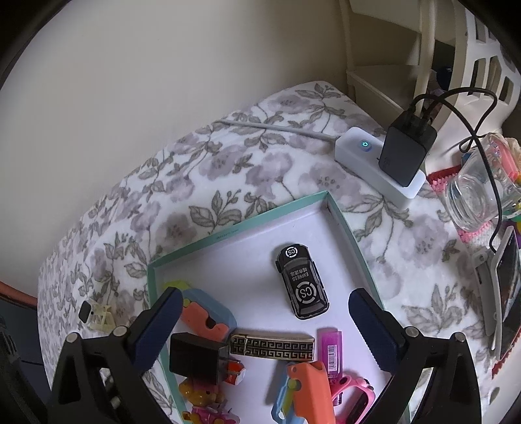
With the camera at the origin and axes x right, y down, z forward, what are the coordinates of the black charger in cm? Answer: (12.1, -7.5, 12.1)
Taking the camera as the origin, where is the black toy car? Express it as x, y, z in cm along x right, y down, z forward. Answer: (2.8, 3.1, 18.4)
